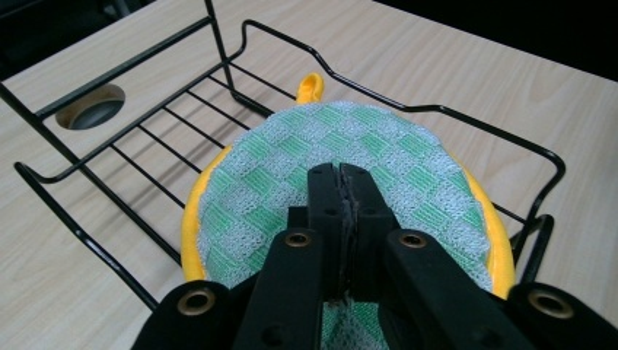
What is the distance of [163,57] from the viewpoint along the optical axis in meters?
0.27

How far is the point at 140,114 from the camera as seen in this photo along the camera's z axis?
230 millimetres

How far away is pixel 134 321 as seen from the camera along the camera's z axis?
14.9 centimetres

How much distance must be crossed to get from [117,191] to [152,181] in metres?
0.02

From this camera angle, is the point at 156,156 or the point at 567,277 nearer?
the point at 567,277

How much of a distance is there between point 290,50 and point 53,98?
0.19 metres

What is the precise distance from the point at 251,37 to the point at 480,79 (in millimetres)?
196

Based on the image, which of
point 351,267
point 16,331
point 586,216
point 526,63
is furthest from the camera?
point 526,63

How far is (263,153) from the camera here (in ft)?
0.44

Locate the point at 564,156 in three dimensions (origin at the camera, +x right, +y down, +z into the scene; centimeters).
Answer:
(16.6, -1.1, 20.2)

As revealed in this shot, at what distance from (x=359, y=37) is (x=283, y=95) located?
0.10m

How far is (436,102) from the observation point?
23.3 centimetres

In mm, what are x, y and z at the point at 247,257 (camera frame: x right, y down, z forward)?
(-19, 26, 99)

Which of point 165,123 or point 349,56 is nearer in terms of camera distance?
point 165,123

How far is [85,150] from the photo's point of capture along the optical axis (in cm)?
21.1

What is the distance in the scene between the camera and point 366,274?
8.1 centimetres

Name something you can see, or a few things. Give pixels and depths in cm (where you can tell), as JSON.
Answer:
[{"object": "low black wire basket", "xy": [437, 110]}, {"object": "round green-checked pot holder", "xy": [350, 137], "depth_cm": 14.0}]

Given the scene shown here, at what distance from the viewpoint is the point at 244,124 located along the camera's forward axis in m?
0.22
